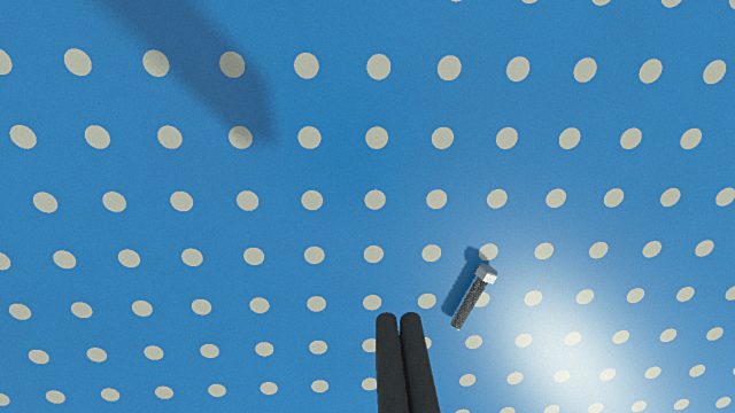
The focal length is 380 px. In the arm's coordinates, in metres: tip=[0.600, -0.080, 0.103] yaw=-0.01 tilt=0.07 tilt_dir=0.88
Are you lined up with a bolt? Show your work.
Bolt: at (473, 294)
Spot straight below the gripper: (380, 251)
Error right in the image ~ 0.038 m
Error up in the image ~ -0.019 m
Image right, in the arm's axes = (cos(yaw), sin(yaw)) = (cos(-0.01), sin(-0.01)) = (1.000, -0.010)
Image up, in the arm's axes = (-sin(yaw), cos(yaw)) = (0.010, 1.000)
Move = error right * image right + error up * image up = 0.038 * (1.000, -0.010) + (-0.019) * (0.010, 1.000) = (0.038, -0.019) m
Goal = tip + move = (0.600, -0.080) + (0.038, -0.019) = (0.638, -0.099) m
Distance to move = sqrt(0.038**2 + (-0.019)**2) = 0.042 m
Lined up (within 0.02 m)? 0.042 >= 0.02, so no
